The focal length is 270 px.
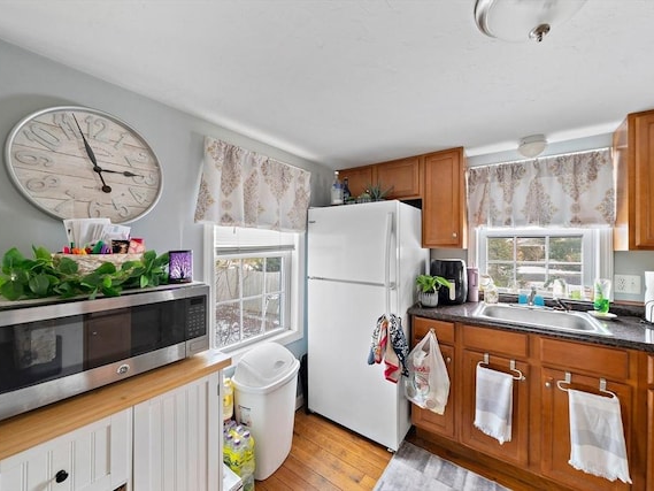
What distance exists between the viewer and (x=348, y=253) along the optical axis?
2108 millimetres

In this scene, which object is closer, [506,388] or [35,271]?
[35,271]

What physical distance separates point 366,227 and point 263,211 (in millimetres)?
761

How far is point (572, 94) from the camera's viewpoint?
54.1 inches

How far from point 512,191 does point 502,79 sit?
1.14 metres

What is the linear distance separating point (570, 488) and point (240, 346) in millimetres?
2172

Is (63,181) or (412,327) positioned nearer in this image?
(63,181)

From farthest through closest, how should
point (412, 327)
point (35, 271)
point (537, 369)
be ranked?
point (412, 327), point (537, 369), point (35, 271)

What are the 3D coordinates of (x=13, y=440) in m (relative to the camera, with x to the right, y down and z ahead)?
(-0.79, 0.49, 0.71)

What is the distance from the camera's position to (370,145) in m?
2.10

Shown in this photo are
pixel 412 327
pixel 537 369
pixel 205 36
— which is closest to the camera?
pixel 205 36

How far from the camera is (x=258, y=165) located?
6.46 feet

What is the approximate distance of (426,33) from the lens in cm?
100

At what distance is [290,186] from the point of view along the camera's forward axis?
2.21 m

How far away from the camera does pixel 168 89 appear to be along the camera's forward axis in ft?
4.58

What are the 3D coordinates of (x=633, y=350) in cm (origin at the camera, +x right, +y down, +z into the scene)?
(156, 53, 137)

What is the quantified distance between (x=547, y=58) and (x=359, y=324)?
1.78m

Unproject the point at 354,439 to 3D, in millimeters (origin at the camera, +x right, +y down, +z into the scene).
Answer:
(209, 1457, 2059)

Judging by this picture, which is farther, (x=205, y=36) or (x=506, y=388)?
(x=506, y=388)

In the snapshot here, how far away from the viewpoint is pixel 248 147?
1977 millimetres

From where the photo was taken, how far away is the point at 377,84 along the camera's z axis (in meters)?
1.31

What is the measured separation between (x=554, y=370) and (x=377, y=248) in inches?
48.9

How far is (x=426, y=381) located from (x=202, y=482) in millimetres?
1387
